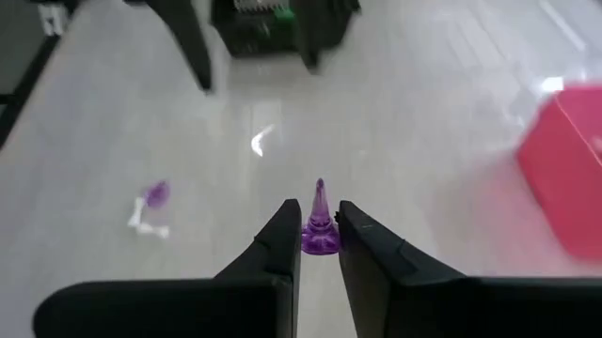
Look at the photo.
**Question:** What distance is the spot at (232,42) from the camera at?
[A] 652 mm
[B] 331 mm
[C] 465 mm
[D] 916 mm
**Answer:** B

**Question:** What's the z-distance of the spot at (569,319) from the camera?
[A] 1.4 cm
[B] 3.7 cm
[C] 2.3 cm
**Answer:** B

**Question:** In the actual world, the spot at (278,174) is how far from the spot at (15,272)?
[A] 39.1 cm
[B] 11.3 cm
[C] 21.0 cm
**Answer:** C

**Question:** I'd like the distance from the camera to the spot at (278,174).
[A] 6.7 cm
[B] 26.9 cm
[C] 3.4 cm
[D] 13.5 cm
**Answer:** B

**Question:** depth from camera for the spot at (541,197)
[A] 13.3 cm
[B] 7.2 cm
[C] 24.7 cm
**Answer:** C

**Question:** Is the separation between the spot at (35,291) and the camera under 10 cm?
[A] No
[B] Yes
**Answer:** A

